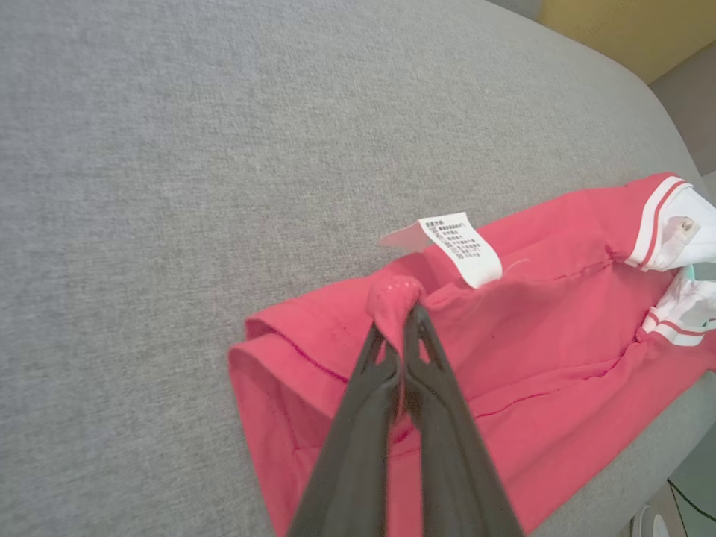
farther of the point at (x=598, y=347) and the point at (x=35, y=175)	point at (x=598, y=347)
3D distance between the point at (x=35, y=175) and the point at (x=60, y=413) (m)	0.083
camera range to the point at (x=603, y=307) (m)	0.242
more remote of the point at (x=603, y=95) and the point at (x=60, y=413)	point at (x=603, y=95)
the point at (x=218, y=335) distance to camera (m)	0.144
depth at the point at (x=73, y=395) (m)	0.122
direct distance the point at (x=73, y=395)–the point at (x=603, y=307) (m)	0.294
